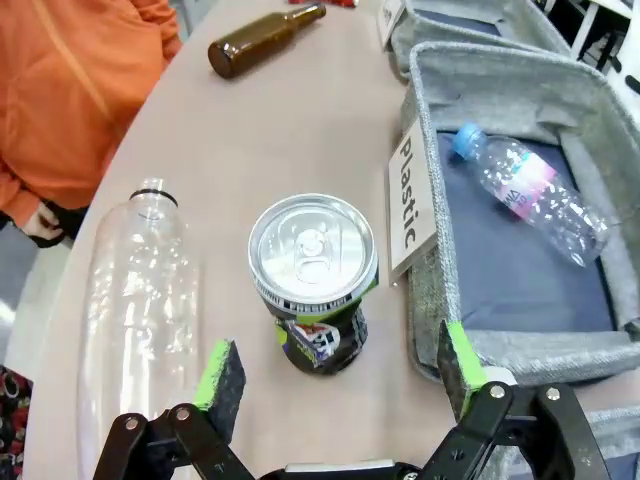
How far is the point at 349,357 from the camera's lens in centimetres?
23.3

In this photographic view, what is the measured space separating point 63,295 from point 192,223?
141 mm

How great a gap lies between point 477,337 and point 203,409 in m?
0.20

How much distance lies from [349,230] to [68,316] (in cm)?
26.4

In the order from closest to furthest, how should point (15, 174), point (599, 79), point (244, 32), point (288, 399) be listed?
point (288, 399) → point (599, 79) → point (244, 32) → point (15, 174)

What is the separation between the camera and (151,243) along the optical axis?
0.788ft

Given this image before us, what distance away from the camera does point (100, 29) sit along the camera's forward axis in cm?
40.4

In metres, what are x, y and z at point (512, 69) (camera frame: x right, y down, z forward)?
(0.194, -0.178, 0.301)

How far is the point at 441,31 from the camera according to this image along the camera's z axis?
0.33m

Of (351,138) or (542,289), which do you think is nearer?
(542,289)

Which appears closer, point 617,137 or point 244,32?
point 617,137

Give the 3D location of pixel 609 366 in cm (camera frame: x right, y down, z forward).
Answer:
(17.2, 7.2, 15.8)

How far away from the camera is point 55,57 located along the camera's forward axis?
35.9 cm

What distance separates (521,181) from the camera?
27.0cm

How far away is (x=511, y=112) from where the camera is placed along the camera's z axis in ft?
1.12

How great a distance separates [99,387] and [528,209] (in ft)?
1.14

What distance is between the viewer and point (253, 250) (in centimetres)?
15.0

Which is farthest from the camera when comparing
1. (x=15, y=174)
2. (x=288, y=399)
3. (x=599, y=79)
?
(x=15, y=174)

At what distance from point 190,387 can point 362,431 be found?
123 millimetres

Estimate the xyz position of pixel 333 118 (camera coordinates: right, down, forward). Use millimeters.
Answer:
(14, -136, 373)

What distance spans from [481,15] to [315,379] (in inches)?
24.90

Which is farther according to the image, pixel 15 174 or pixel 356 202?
pixel 15 174

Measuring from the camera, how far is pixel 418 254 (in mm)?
239
